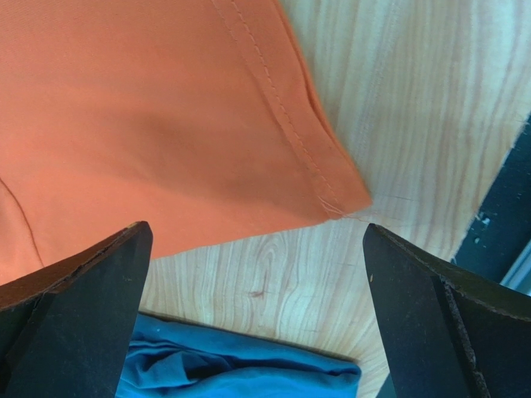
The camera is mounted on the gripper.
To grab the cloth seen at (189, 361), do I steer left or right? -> Left
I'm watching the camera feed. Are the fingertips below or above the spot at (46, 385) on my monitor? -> Above
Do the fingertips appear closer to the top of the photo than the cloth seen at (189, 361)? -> Yes
